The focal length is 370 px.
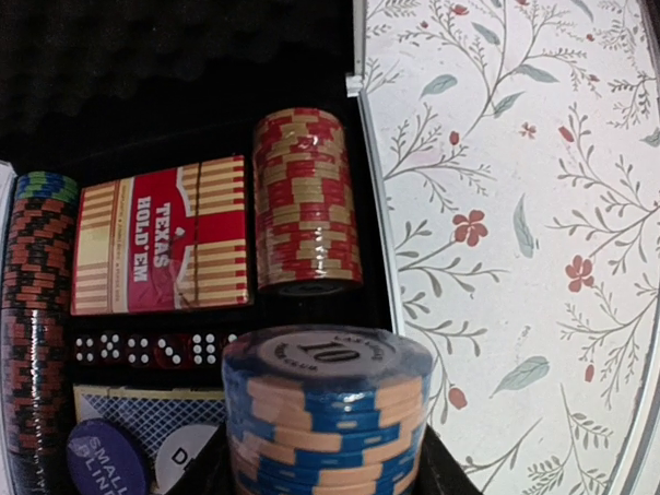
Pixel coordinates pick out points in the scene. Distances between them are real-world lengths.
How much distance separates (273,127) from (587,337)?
0.172m

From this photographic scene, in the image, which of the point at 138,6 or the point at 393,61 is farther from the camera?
the point at 393,61

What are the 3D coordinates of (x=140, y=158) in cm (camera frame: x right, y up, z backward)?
(-8.7, 4.1, -15.3)

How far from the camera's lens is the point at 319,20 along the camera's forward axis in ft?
0.399

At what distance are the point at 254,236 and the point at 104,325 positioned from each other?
8.3cm

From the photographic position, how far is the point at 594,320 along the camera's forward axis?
149 millimetres

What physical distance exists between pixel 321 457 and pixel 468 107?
0.184 m

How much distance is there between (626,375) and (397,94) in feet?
0.631

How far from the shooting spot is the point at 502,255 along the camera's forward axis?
16.2 centimetres

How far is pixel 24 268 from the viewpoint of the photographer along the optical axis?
0.438ft

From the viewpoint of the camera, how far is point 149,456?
12.4 cm

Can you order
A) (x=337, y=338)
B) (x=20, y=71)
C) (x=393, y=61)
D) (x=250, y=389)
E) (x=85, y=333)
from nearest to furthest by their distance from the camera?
1. (x=250, y=389)
2. (x=337, y=338)
3. (x=20, y=71)
4. (x=85, y=333)
5. (x=393, y=61)

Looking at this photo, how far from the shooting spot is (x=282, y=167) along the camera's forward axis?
0.132 m

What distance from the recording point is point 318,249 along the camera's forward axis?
12.5 cm

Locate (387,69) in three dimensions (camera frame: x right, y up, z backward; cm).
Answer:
(3.3, 10.0, -19.2)

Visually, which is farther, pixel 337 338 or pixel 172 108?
pixel 172 108

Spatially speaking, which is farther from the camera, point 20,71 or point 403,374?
point 20,71

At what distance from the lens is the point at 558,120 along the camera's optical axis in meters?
0.177

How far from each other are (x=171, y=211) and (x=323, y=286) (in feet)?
0.249

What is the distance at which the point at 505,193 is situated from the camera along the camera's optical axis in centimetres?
16.9

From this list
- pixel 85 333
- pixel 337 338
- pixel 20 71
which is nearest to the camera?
pixel 337 338

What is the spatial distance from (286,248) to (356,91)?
7.6cm

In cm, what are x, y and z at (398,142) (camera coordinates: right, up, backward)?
(3.4, 5.2, -18.0)
